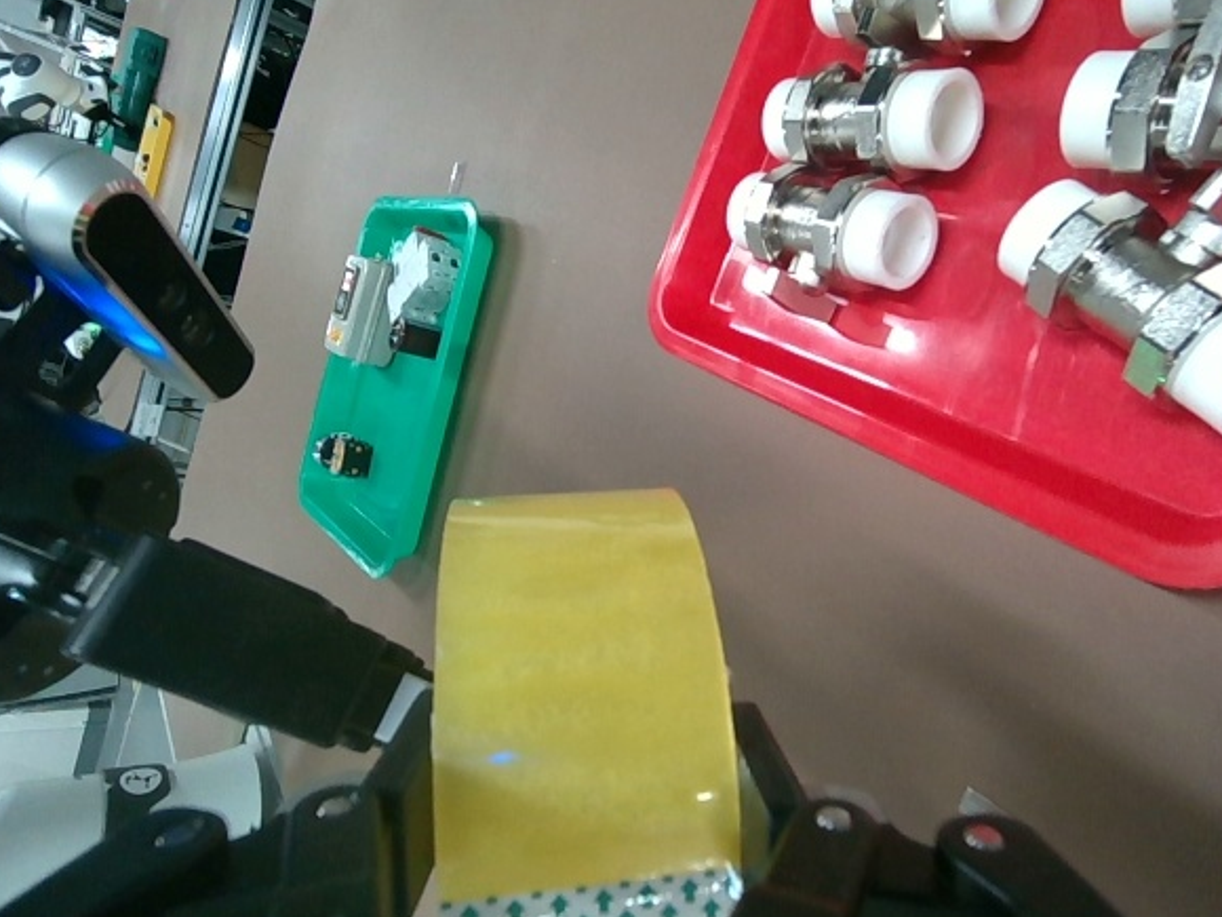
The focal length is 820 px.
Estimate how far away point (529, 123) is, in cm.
67.6
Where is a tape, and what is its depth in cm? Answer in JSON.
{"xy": [584, 743], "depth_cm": 12.5}
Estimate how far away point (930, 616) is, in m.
0.35
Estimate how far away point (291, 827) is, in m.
0.11
